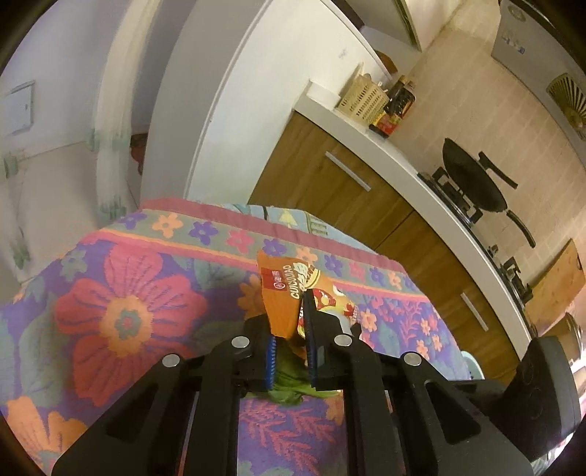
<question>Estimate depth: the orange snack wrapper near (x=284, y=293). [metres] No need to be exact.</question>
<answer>I'd estimate 0.12 metres.</answer>
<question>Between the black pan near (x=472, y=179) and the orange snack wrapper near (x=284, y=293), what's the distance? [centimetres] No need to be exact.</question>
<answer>I get 68 centimetres.</answer>
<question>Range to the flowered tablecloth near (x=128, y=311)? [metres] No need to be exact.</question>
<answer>About 0.13 metres from the camera.</answer>
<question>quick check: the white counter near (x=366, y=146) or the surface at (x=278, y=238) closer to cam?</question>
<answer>The surface at (x=278, y=238) is closer.</answer>
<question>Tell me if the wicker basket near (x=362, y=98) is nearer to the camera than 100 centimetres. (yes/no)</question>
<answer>yes</answer>
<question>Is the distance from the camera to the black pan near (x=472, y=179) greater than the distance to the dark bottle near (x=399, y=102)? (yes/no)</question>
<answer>no</answer>
